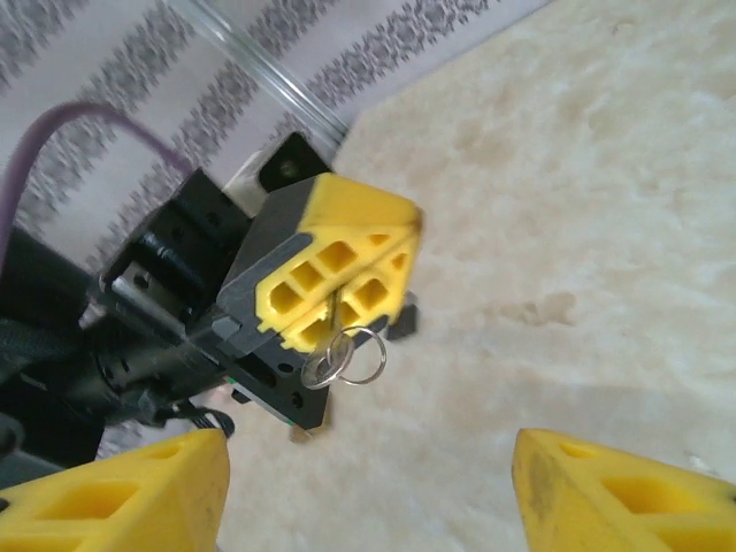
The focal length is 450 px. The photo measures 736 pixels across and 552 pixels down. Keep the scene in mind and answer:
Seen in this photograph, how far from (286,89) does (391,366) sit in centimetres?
65.4

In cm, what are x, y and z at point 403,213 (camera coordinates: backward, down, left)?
(-15.0, -2.2, -1.1)

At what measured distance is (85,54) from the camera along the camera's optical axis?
26.44 inches

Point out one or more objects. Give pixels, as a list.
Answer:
- small black block [403,324]
- thin wire ring [363,354]
- key [323,366]

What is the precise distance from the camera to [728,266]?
0.811 feet

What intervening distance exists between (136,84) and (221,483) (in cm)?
79.3

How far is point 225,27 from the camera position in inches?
30.75

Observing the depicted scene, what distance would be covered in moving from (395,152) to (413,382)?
0.384 metres

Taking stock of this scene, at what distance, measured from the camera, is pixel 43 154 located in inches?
24.99

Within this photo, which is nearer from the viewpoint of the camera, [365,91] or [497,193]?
[497,193]

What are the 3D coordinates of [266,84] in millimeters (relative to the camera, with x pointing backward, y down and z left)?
(-845, -368, 191)

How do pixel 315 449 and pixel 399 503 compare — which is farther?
pixel 315 449

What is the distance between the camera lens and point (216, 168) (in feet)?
2.585

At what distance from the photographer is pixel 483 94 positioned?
1.808 ft

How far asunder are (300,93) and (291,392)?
80.3 centimetres

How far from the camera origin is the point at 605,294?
0.293 meters

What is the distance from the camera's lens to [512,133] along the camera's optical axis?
0.466 m

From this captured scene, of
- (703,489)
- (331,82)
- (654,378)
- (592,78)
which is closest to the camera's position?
(703,489)
